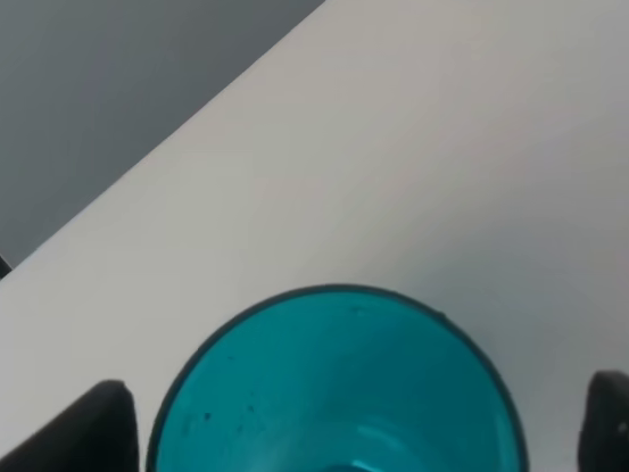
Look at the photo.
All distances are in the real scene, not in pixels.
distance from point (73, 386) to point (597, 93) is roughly 24.1 centimetres
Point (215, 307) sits 24.2 centimetres from the camera.
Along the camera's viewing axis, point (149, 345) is 23.6 centimetres out.
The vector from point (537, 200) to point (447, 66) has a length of 8.0 centimetres.
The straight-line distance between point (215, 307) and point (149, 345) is 2.5 centimetres.
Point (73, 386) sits 23.2 centimetres from the camera.
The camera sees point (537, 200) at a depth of 26.8 centimetres.
